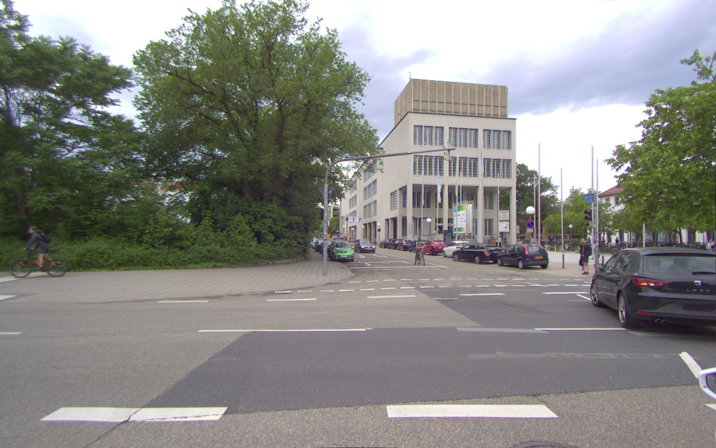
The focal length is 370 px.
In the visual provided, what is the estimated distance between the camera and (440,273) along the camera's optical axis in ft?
55.4

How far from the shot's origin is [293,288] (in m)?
12.2

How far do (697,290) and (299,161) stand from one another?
19.5m

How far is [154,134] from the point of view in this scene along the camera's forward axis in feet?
68.0

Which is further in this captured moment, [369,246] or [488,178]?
[488,178]

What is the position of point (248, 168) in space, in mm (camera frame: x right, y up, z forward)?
(-7328, 3623, 23960)

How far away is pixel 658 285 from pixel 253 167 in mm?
23168

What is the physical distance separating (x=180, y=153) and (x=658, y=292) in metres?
28.8

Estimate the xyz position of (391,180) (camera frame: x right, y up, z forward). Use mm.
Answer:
(5161, 7605, 62281)

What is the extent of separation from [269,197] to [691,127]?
79.8 feet

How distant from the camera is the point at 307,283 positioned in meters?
13.3

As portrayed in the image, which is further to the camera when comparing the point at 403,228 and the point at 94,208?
the point at 403,228

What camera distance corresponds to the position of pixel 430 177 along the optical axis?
53680 millimetres

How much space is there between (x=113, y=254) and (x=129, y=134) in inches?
258

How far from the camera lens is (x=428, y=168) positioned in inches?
2116

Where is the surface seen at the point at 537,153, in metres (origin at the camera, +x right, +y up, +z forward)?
(15.86, 6.29, 33.02)

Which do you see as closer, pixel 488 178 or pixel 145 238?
pixel 145 238

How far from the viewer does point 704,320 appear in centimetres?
547

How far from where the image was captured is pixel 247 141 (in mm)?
23574

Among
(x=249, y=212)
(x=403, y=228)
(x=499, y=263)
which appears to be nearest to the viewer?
(x=249, y=212)

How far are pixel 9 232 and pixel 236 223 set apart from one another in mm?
9904

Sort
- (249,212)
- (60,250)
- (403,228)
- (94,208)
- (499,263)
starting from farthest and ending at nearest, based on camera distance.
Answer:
(403,228) → (499,263) → (249,212) → (94,208) → (60,250)

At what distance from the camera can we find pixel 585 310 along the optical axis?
8.24 meters
